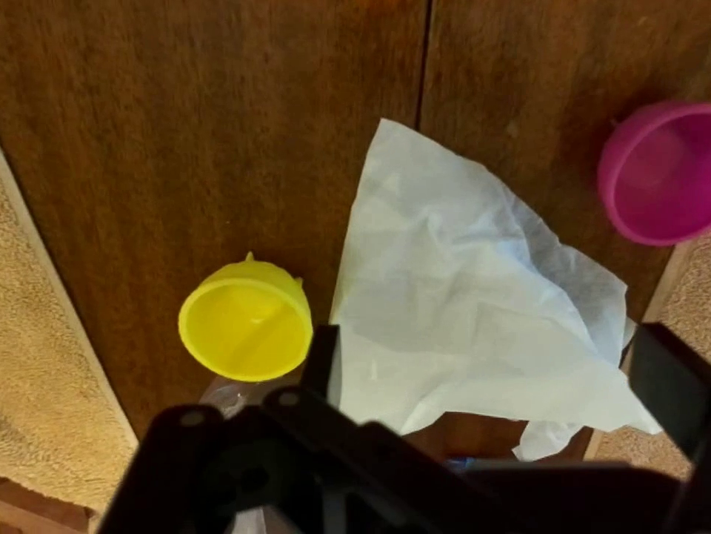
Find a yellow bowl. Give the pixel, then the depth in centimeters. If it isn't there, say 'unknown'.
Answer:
x=246, y=323, 27.0 cm
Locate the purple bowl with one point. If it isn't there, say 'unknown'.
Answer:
x=681, y=174
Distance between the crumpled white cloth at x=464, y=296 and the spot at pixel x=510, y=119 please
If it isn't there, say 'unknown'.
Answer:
8.4 cm.
